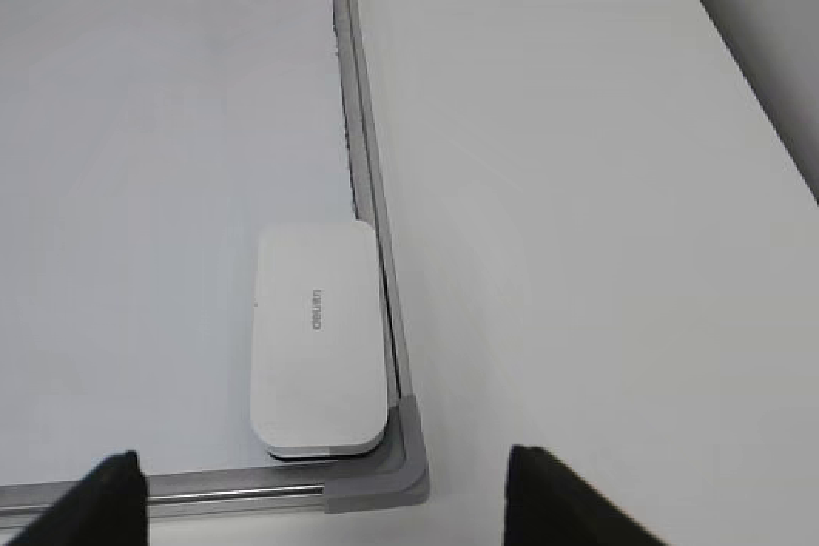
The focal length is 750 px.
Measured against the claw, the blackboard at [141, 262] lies left.
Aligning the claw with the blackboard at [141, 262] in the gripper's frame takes 94 millimeters left and 59 millimeters down.
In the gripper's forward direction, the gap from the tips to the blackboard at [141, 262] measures 300 millimeters.
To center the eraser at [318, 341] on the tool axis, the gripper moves 2 millimeters right and 70 millimeters down.
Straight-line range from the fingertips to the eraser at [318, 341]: 227 millimeters.
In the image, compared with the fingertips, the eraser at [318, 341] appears higher.
